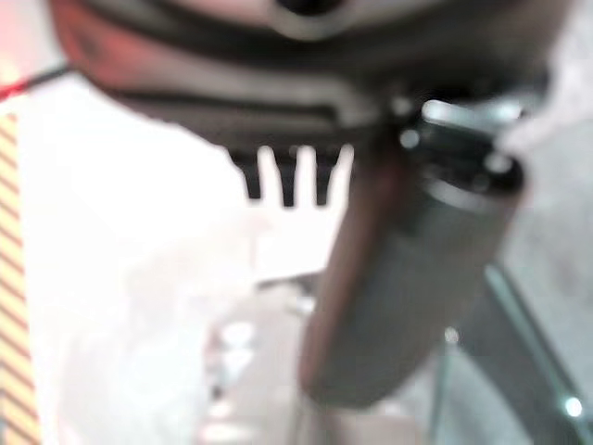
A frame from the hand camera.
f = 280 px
camera-to-spot at pixel column 464, row 425 distance	9.2 inches
lens-to-spot at pixel column 158, row 331 distance	19.2 inches
distance from camera to the spot at pixel column 381, row 308	2.7 inches
distance from camera to the spot at pixel column 283, row 199	7.8 inches
the spot at pixel column 565, row 389 distance to camera	9.5 inches
